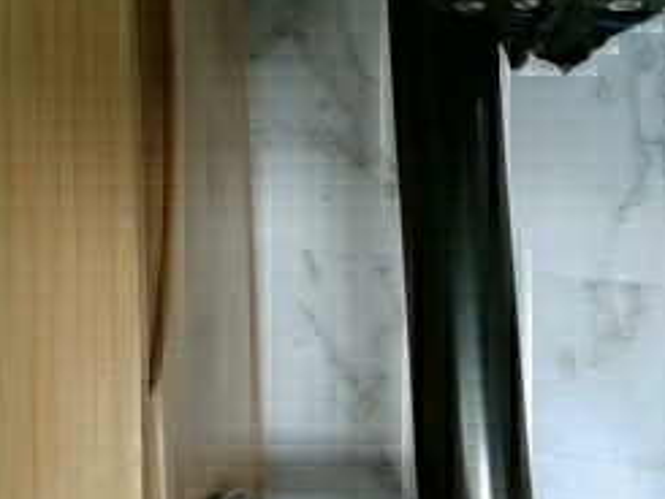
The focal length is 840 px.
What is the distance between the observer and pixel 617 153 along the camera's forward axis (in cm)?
22.2

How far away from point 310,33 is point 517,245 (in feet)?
0.269

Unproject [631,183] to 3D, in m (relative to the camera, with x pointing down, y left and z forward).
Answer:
(-0.018, -0.080, 0.221)

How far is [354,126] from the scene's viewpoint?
23.0 centimetres

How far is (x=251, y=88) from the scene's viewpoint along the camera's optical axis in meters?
0.232

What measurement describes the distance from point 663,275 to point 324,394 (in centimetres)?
9.5

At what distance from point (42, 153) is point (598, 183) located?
15.1 cm

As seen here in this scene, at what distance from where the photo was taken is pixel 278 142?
231 millimetres

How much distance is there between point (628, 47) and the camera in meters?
0.225

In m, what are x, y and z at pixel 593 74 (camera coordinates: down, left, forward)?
(-0.048, -0.071, 0.224)

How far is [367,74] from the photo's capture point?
23.1 centimetres

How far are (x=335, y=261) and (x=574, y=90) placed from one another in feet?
0.262

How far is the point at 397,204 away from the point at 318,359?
1.84 inches

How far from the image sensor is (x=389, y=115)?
23.0 cm

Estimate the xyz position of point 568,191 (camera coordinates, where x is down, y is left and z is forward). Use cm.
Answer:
(-1.6, -6.3, 22.2)

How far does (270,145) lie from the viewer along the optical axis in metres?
0.231

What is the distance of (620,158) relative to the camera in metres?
0.222

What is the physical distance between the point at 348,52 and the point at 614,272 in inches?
3.69
